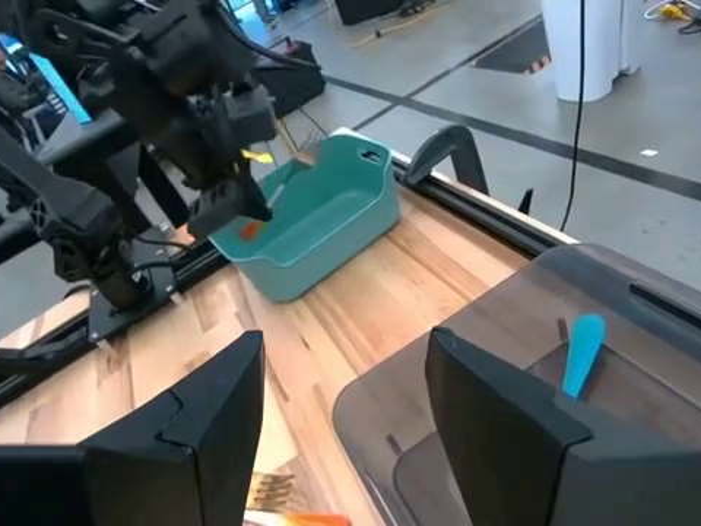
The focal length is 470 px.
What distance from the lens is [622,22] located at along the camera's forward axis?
192.5 centimetres

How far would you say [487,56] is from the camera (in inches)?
111.45

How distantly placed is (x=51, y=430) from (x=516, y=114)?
2225 millimetres

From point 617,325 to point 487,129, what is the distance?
2.038m

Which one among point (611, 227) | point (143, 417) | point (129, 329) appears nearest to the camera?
point (143, 417)

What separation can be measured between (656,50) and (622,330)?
2.380m

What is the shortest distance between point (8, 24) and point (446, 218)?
428mm

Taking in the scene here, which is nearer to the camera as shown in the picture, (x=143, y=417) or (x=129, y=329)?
(x=143, y=417)

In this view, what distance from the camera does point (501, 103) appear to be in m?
2.360

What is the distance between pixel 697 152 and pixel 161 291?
176.0cm

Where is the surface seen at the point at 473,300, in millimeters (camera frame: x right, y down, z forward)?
(102, 31, 407)

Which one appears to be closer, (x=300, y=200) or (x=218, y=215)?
(x=218, y=215)

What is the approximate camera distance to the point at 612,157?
1.777 m

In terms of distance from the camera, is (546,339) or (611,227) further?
(611,227)

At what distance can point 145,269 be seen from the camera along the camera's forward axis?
59.5 cm

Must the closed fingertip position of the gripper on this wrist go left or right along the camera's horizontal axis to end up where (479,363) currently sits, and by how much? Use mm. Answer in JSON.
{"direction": "right", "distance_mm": 23}

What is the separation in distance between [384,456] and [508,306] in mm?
154

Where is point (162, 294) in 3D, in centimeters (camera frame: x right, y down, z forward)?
(-23.4, 3.9, 57.1)

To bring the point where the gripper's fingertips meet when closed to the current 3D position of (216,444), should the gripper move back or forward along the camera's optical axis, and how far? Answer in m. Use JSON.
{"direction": "back", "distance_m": 0.046}

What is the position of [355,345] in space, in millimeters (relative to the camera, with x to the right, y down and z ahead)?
(4, 73, 424)

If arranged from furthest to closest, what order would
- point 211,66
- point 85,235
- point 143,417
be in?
point 85,235 → point 211,66 → point 143,417

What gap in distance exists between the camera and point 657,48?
219.3cm

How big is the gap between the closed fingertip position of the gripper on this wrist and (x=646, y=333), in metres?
0.294

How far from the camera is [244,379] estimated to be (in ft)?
0.260

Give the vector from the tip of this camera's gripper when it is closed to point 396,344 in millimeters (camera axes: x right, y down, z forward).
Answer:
(38, 49, 297)

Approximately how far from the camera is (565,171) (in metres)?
1.808

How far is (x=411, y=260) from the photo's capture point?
480mm
